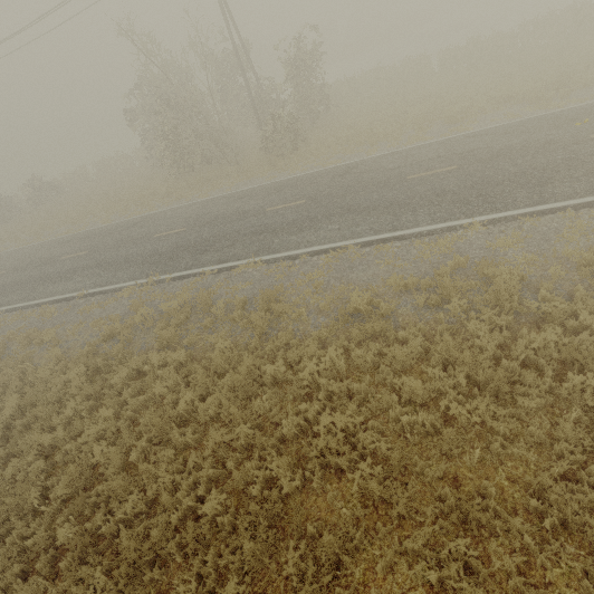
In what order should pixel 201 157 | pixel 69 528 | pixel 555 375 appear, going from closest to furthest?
pixel 555 375, pixel 69 528, pixel 201 157

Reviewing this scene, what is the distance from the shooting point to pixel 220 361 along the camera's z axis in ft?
28.9

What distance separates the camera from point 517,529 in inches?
203

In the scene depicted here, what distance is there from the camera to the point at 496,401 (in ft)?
21.5

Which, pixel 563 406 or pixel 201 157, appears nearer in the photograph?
pixel 563 406

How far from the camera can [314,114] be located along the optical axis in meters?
23.5

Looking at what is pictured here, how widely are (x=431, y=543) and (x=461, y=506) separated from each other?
2.24 ft

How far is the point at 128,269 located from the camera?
15.0 m

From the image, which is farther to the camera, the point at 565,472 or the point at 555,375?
the point at 555,375

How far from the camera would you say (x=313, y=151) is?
19.6 metres

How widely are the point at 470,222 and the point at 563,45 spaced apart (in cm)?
2099

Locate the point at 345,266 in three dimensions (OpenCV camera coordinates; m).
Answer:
(1.47, -0.98, 10.79)

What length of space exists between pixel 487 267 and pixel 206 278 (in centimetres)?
879

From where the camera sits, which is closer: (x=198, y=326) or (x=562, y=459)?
(x=562, y=459)

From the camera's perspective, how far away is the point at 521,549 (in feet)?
16.6

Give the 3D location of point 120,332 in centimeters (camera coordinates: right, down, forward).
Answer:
(-572, 109, 1160)

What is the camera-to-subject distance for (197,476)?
701 cm

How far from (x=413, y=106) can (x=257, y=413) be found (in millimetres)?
20073

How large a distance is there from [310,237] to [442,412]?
7.35 m

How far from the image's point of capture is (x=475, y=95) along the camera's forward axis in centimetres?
1931

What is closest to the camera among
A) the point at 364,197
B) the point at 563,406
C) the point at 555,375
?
the point at 563,406

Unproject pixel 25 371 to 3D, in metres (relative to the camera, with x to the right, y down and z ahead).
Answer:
(-8.90, 2.38, 11.81)

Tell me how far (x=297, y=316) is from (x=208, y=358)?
2681mm
